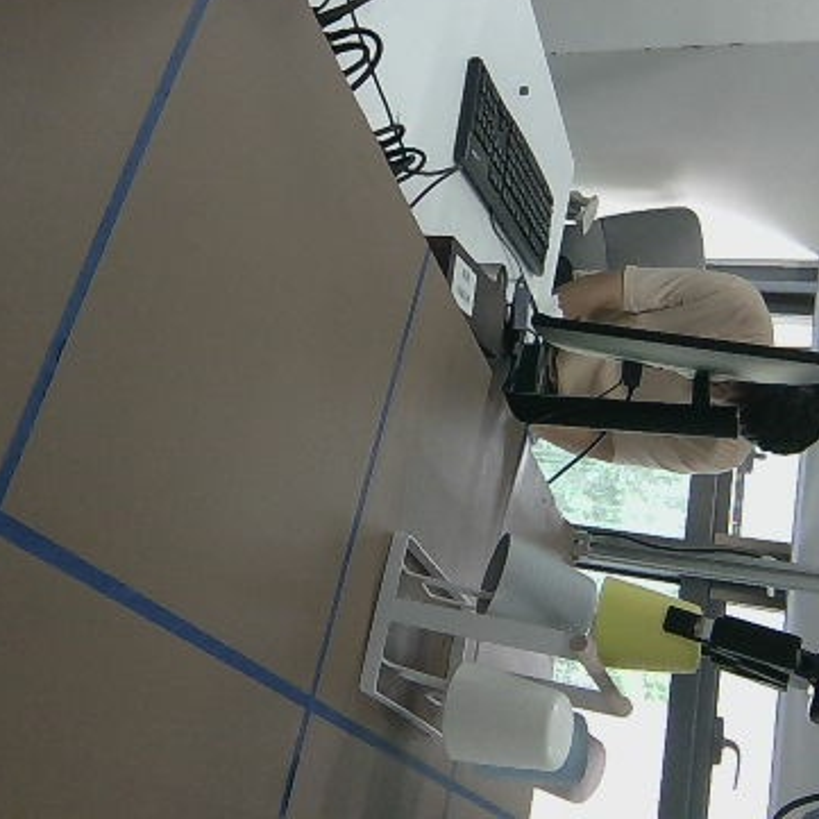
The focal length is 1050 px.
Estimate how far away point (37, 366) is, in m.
0.482
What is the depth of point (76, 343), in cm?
50.6
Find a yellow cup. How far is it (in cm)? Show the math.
Location: (629, 636)
Opposite edges: (644, 668), (650, 591)
Size in the image = √((650 − 644)² + (668 − 591)²) = 77 px
Physical size ≈ 6.2 cm
Depth = focal length × physical size / size in the image = 1050 × 6.2 / 77 = 84.5 cm
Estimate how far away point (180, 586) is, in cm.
59.9
